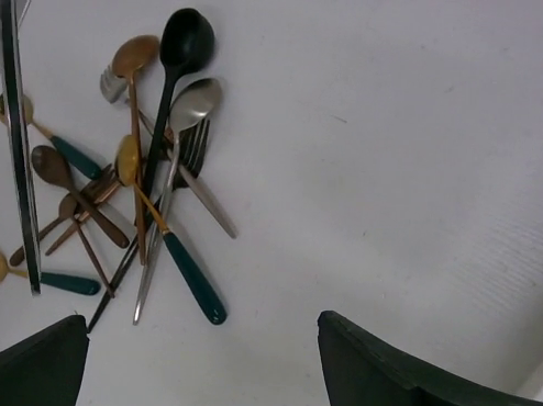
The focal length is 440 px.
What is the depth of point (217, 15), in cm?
35.2
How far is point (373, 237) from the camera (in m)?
0.28
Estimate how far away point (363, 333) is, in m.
0.12
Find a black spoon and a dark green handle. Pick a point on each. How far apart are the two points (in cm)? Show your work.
Black spoon: at (187, 46), depth: about 34.2 cm
Dark green handle: at (211, 306), depth: about 32.2 cm
Gap across the image: about 20.5 cm
Depth gap = 34.2 - 32.2 = 2.0 cm
Total distance = sqrt(gap across the image^2 + depth gap^2) = sqrt(20.5^2 + 2.0^2) = 20.6 cm
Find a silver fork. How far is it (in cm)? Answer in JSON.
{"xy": [113, 87], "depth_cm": 39.3}
